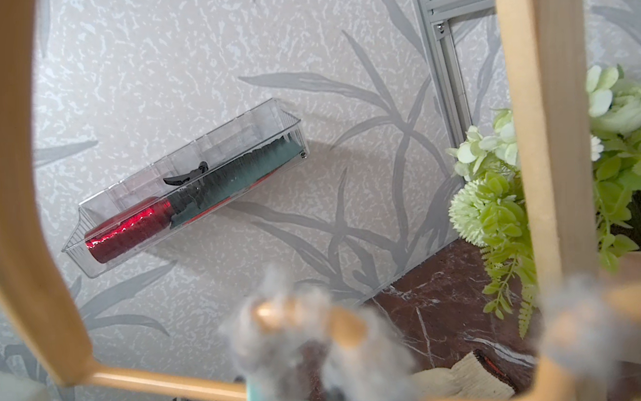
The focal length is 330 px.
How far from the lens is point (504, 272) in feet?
1.14

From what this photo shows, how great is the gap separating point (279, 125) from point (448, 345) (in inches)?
16.14

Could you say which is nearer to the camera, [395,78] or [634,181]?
[634,181]

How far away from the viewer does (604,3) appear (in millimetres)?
397

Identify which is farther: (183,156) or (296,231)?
(296,231)

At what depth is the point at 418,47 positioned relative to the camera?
23.94 inches

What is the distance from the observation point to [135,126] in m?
0.48

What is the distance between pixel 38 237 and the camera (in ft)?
0.25

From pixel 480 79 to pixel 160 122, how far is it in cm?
53.1

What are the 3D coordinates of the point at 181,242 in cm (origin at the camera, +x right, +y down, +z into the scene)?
(-24.5, 7.0, 55.3)

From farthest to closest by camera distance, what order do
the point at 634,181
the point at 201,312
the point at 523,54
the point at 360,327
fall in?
the point at 201,312
the point at 634,181
the point at 523,54
the point at 360,327

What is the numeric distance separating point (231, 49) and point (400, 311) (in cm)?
49.7

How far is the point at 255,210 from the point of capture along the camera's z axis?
0.59 metres

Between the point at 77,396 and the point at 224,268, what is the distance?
1.157 ft

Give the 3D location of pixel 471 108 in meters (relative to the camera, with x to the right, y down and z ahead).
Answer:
(0.272, -0.156, 0.635)

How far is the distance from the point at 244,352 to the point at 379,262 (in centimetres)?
66.3

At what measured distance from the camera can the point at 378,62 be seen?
0.59m

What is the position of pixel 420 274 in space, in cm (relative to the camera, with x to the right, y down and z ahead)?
(18.6, 13.2, 65.0)

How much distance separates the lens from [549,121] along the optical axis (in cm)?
12.6

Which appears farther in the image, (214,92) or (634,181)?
(214,92)

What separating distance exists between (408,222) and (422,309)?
18.6cm

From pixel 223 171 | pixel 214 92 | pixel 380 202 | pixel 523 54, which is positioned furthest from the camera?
pixel 380 202

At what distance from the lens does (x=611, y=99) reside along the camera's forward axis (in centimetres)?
27.0
